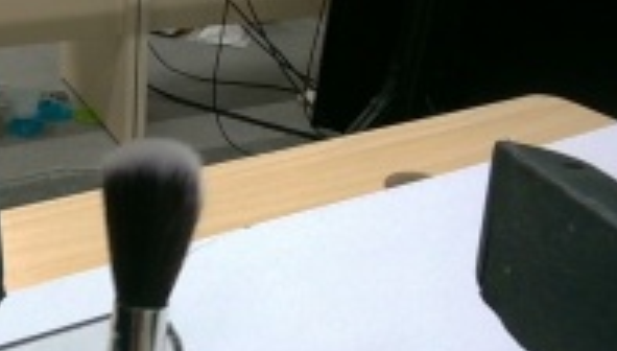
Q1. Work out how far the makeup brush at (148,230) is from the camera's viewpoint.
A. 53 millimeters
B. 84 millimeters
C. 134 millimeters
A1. C

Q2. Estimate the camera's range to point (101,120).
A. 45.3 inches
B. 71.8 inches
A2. B

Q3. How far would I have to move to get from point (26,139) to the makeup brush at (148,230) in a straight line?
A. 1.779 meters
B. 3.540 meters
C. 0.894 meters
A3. A

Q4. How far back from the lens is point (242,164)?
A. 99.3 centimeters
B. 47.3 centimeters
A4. B

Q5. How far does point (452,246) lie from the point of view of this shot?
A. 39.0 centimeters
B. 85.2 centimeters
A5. A

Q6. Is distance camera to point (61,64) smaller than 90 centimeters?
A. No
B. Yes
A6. A

